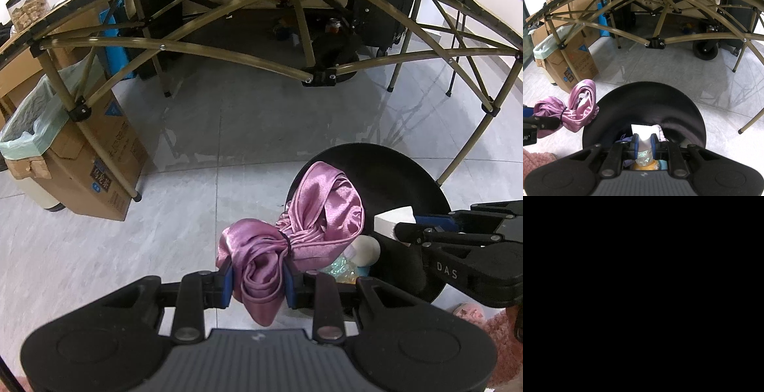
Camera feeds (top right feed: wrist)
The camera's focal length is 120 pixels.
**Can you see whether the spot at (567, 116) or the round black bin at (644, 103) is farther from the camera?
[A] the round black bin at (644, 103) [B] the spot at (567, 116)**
A

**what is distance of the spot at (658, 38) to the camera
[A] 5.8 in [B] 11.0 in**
B

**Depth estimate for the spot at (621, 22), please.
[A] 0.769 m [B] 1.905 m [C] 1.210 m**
A

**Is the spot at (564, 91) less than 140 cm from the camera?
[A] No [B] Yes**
B

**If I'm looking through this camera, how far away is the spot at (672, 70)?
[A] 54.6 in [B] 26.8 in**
B

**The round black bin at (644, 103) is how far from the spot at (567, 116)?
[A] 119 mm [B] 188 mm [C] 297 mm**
B

